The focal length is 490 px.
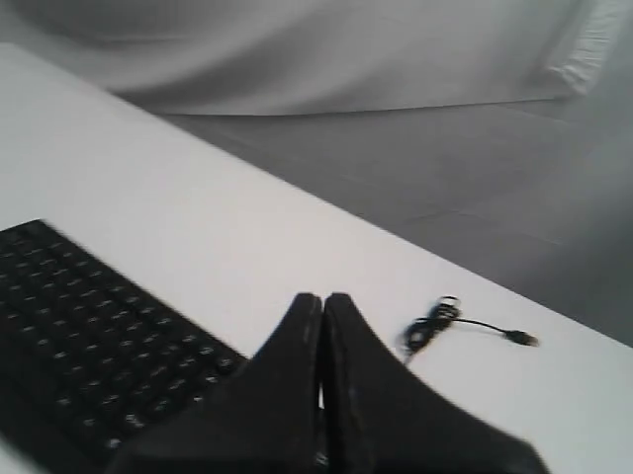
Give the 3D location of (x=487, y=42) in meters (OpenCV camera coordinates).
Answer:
(0.306, -0.313, 0.877)

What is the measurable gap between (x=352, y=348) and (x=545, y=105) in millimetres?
941

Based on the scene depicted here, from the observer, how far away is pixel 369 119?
1051 millimetres

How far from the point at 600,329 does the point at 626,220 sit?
24.8cm

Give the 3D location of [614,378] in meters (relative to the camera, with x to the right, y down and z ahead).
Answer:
(0.322, 0.174, 0.530)

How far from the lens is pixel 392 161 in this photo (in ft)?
3.527

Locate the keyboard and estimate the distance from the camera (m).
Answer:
(90, 337), 0.372 m

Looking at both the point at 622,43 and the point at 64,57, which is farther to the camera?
the point at 64,57

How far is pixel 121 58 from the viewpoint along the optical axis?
1256 millimetres

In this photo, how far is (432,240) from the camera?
111.6 cm

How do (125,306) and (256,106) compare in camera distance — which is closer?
(125,306)

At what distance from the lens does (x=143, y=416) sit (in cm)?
32.8

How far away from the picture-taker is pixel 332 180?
1160mm

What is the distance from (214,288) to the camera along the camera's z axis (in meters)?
0.494

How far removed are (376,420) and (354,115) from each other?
1031 mm

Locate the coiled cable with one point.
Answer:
(435, 329)

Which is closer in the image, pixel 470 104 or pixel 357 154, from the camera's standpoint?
pixel 470 104

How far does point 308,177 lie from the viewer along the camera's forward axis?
3.892 ft

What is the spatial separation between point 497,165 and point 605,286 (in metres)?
0.324
